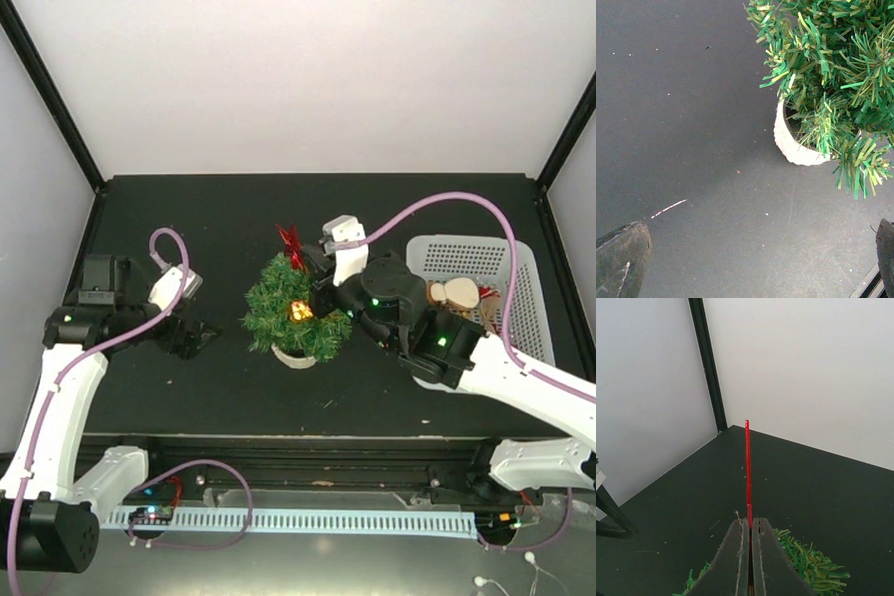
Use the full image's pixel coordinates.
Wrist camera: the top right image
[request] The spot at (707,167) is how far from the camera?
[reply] About 12.1 inches from the camera.
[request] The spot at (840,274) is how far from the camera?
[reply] About 11.1 inches from the camera.
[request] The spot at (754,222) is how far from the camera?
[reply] About 11.5 inches from the camera.
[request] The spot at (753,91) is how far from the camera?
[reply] About 13.8 inches from the camera.
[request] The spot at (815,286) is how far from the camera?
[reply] About 10.9 inches from the camera.
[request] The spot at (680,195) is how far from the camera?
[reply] About 11.5 inches from the camera.
